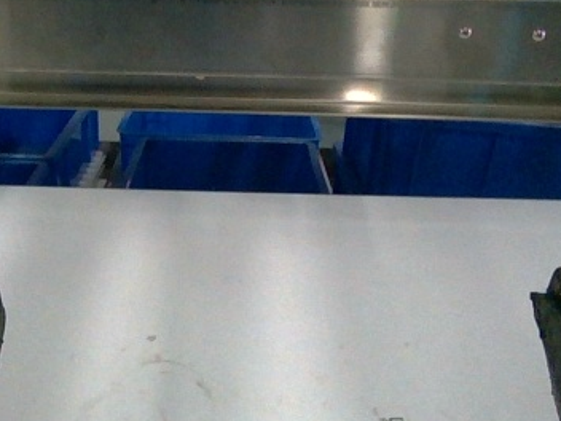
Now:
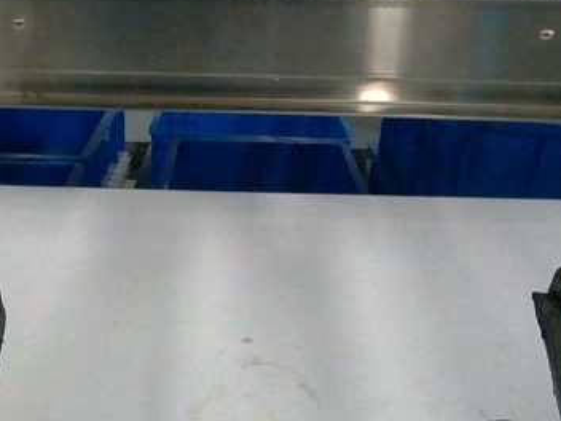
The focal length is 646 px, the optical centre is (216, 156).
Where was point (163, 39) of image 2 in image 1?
[84, 37]
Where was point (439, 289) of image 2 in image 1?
[353, 288]
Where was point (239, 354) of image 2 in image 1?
[141, 352]
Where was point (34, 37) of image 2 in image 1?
out of view
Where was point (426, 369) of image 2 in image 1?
[327, 367]
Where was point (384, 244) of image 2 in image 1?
[306, 243]
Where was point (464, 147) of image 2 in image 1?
[417, 146]
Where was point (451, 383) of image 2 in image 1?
[350, 381]
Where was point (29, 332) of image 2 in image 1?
out of view
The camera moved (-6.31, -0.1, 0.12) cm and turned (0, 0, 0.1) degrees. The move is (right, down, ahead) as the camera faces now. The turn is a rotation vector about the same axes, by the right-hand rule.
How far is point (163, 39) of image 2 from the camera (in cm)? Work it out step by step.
Match in image 1: (84, 37)
Lens distortion: small
With the camera's turn undone = (84, 37) rotated by (0, 0, -0.1) degrees = (84, 37)
Parallax in x = 84 - 163 = -79 px
Pixels from centre = 84 - 216 = -132 px
Depth = (focal length × move right - pixels from centre × move ahead) / parallax = (646 × (-6.31) - (-132) × 0.12) / (-79) = (-4076.26 - (-15.84)) / (-79) = -4060.42 / (-79) = 51.4 cm
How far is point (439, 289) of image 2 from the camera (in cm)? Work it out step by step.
Match in image 1: (353, 288)
Lens distortion: small
With the camera's turn undone = (353, 288) rotated by (0, 0, -0.1) degrees = (353, 288)
Parallax in x = 353 - 439 = -86 px
Pixels from centre = 353 - 216 = 137 px
Depth = (focal length × move right - pixels from centre × move ahead) / parallax = (646 × (-6.31) - 137 × 0.12) / (-86) = (-4076.26 - 16.44) / (-86) = -4092.7 / (-86) = 47.6 cm
